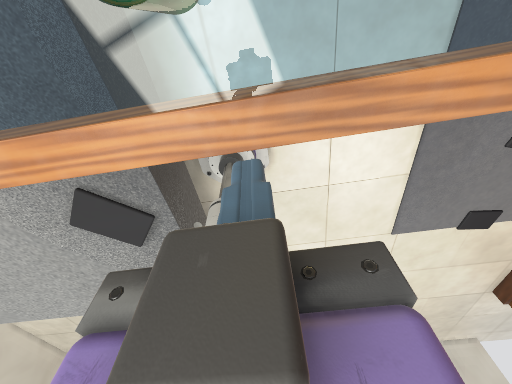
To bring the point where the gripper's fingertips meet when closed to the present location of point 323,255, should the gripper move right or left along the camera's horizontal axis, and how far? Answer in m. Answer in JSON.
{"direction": "right", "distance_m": 0.025}

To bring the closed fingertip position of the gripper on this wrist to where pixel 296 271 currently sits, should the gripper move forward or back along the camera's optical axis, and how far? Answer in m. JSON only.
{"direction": "back", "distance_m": 0.091}

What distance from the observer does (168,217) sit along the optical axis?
0.824 metres

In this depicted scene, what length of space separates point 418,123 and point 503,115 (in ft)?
4.128

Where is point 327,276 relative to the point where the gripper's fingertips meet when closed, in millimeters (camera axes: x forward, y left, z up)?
(-93, -25, -35)

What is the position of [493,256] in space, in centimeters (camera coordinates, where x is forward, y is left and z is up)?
(174.3, -186.3, -50.6)

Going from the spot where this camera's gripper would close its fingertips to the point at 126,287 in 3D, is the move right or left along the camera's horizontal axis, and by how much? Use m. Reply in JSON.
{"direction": "left", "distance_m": 0.038}

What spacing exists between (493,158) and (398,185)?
477mm

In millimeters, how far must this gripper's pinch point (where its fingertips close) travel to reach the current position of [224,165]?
869

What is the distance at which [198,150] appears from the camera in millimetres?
310

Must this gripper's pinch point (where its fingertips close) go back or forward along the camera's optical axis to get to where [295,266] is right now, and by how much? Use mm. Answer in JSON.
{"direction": "back", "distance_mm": 89}

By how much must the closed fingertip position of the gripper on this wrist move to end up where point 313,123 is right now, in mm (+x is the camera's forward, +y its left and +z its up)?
(133, -79, 79)

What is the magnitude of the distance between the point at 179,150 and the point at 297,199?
1.109m

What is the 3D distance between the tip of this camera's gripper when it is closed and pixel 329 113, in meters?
0.182

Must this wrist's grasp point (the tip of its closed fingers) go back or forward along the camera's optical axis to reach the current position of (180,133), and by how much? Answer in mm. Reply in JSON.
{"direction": "forward", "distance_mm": 137}

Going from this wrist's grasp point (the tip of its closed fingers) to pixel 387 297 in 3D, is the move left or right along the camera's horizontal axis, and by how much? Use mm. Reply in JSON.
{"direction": "right", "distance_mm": 38}

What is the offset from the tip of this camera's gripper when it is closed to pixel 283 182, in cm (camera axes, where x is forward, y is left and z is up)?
(111.8, -16.2, 4.4)

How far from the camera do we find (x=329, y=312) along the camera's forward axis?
2.27 inches

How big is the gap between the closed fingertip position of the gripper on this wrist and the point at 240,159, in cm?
86.5

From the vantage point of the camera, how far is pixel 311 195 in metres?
1.337
